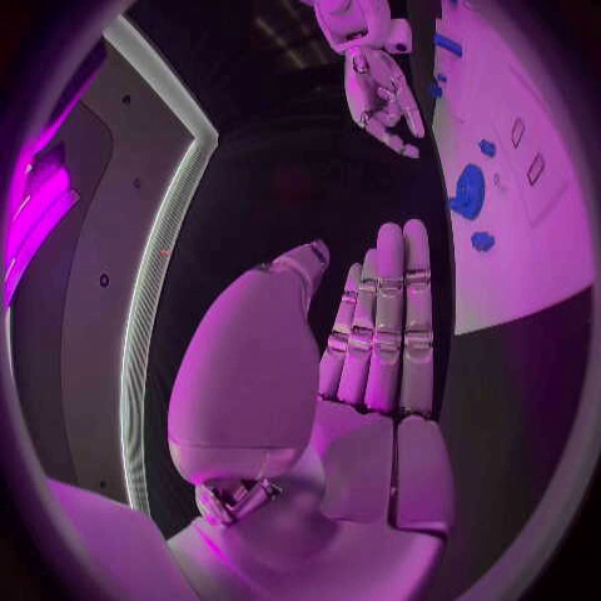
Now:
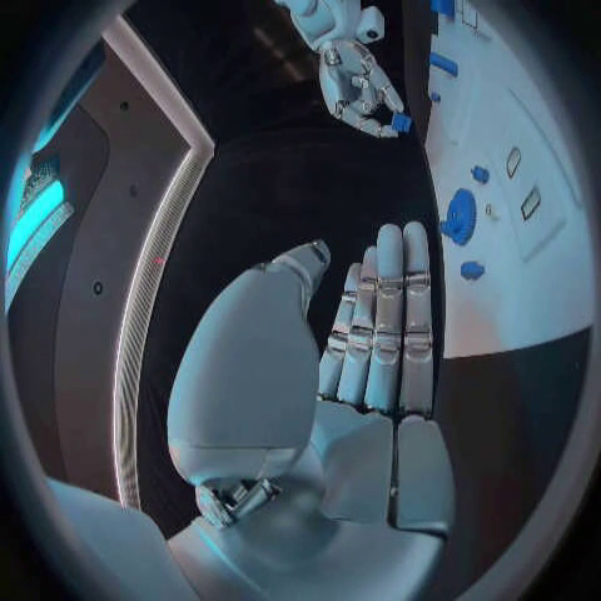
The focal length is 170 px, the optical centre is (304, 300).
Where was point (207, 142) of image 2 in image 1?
[210, 131]
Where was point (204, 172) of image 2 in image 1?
[208, 162]
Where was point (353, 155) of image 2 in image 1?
[358, 142]
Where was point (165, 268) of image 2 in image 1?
[171, 260]
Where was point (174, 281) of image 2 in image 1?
[180, 271]
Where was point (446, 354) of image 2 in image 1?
[457, 330]
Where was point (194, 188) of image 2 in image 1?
[198, 179]
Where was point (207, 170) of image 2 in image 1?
[211, 161]
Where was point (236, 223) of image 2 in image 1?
[241, 211]
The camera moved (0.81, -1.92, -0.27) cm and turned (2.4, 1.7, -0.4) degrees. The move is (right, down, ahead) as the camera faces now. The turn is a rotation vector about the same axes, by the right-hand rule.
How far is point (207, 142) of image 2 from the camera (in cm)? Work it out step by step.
Match in image 1: (210, 131)
Lens distortion: too large to triangulate
Estimated depth ≈ 134.0 cm
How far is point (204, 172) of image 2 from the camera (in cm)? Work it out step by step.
Match in image 1: (208, 162)
Lens distortion: too large to triangulate
Estimated depth ≈ 132.5 cm
